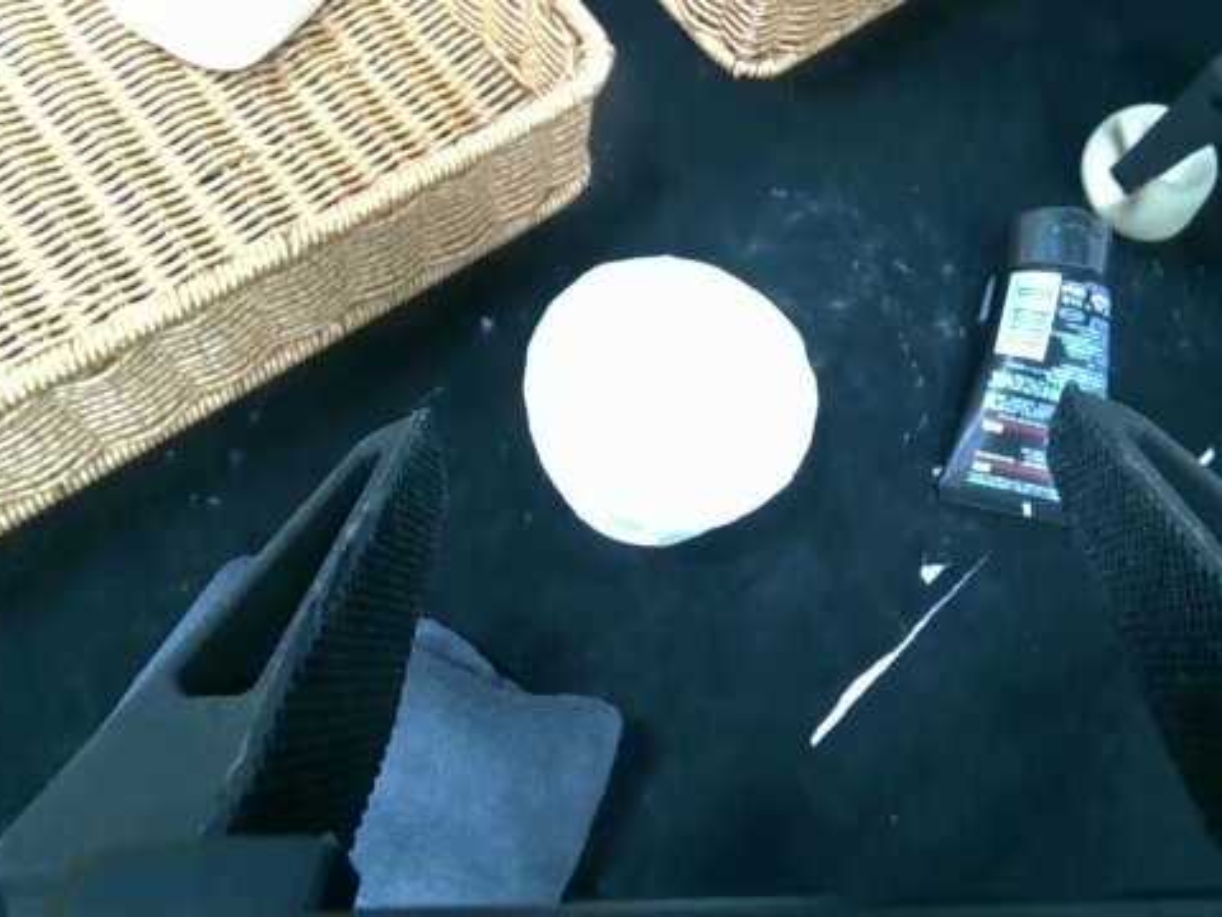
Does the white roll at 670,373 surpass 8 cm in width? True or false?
True.
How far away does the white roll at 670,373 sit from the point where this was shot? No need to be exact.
That's 29 cm.
